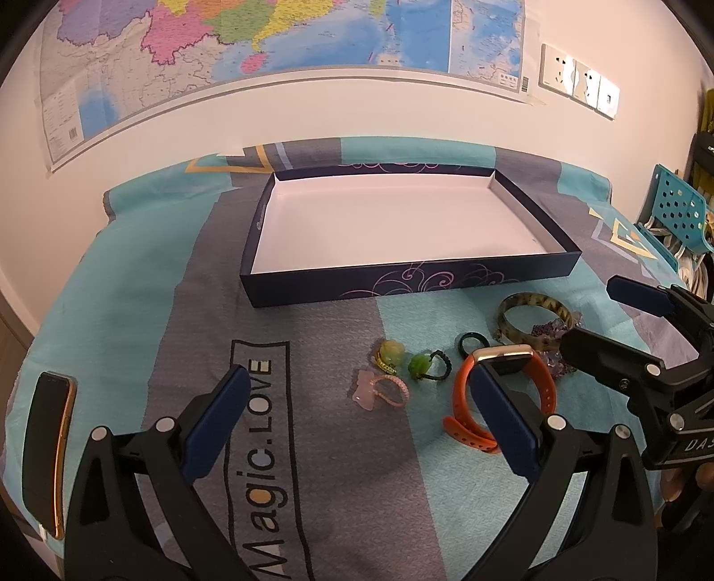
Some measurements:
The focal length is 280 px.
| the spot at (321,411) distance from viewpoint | 140mm |
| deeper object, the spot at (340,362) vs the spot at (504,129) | the spot at (504,129) |
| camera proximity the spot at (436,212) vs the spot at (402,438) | the spot at (402,438) |
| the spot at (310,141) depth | 349mm |
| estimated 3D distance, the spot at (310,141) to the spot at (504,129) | 320mm |
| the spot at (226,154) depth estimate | 335mm |
